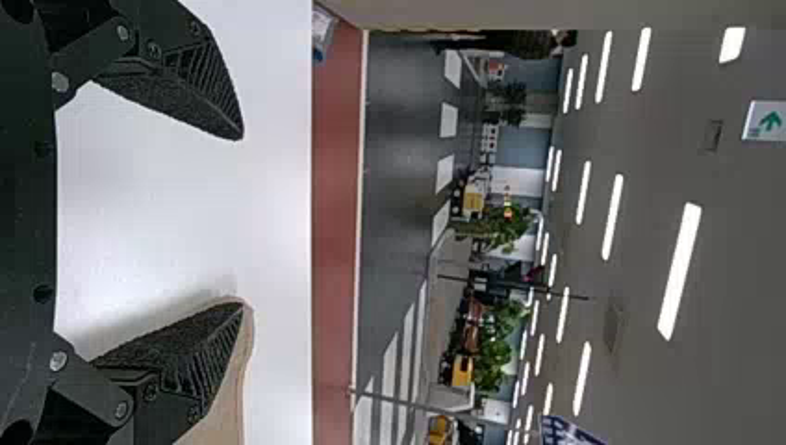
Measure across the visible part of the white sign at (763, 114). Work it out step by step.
Real span ≈ 22.5 cm
Endpoints: (763, 101), (763, 139)
Apparent span = 139 - 101 = 38 px
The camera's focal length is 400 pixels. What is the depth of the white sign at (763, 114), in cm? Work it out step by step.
Distance = focal length × real span / apparent span = 400 × 22.5 / 38 = 236.8 cm
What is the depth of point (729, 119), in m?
3.101
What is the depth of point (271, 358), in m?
0.490
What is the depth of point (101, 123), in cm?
26.1
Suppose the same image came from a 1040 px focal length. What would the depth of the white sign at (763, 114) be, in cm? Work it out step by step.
Distance = focal length × real span / apparent span = 1040 × 22.5 / 38 = 615.8 cm
